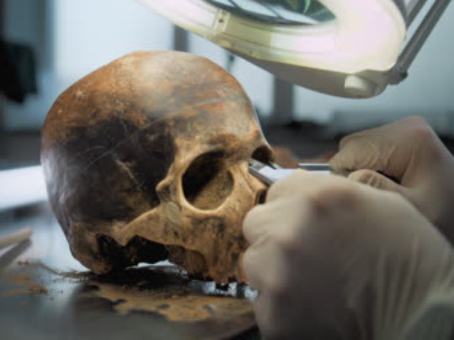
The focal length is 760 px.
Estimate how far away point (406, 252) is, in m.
0.43
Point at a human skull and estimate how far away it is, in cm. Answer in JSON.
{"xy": [153, 166], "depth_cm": 56.1}
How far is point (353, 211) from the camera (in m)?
0.43
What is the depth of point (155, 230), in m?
0.55
